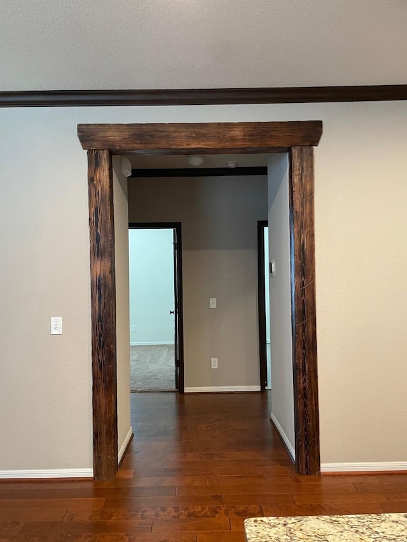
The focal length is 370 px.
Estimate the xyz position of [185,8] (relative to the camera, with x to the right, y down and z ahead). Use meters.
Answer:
(-0.08, -1.17, 1.66)

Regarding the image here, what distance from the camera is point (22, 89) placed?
2.41m

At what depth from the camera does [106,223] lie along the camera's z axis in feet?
8.13

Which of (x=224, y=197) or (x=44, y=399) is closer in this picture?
(x=44, y=399)

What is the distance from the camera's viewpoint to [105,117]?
2.50 m

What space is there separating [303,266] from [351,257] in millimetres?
339

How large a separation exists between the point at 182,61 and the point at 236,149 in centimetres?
66

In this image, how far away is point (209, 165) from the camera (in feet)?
13.7

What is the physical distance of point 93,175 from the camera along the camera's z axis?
8.11 ft

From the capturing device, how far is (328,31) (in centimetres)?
185

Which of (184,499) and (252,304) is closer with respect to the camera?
(184,499)

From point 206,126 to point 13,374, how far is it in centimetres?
211

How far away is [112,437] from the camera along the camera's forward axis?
8.09 ft

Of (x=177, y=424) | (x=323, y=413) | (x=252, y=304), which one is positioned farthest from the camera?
(x=252, y=304)

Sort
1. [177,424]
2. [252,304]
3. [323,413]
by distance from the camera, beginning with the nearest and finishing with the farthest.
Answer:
[323,413]
[177,424]
[252,304]

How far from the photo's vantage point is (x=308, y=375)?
2.46m

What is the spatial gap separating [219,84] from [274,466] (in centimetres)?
260

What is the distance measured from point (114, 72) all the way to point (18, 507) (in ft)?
8.63

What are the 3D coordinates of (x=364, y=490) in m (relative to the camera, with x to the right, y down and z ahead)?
(0.99, 1.35, 2.28)

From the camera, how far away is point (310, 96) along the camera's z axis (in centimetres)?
246

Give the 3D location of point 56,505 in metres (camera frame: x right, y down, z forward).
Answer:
(-0.87, 1.39, 2.20)

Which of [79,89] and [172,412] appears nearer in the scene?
[79,89]

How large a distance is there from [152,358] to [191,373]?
200 cm
